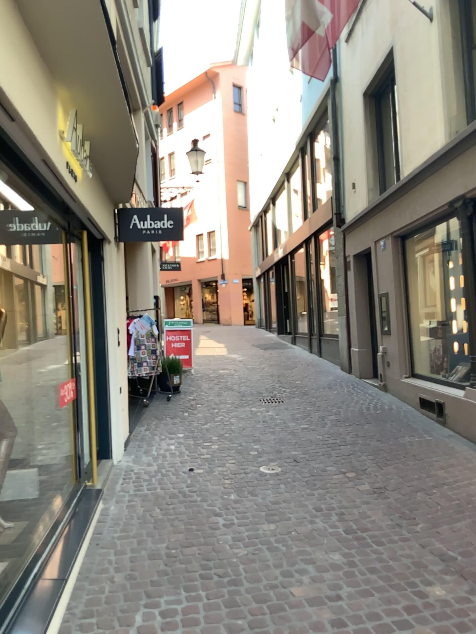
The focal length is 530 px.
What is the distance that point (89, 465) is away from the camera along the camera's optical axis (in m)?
4.40

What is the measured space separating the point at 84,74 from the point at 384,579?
335 cm

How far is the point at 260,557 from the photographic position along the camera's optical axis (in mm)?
3359

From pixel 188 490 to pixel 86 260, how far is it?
7.15 ft

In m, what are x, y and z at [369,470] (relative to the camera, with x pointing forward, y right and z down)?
(4.97, 1.23, 1.47)

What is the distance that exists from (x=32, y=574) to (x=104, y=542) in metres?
0.85

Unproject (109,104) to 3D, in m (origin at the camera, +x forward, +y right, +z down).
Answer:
(3.31, -0.82, -1.33)

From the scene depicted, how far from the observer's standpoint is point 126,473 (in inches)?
193

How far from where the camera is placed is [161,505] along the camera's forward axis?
4.18 m

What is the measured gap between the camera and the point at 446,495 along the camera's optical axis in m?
4.33

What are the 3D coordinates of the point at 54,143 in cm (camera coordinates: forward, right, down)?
(290, -101, -94)

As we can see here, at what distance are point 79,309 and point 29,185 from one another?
1.41 meters

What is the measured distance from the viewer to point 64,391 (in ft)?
12.4

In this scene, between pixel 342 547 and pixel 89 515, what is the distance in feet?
6.07

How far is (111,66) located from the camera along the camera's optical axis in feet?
9.62

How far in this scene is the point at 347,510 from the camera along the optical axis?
161 inches

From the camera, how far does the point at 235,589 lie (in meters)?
3.00
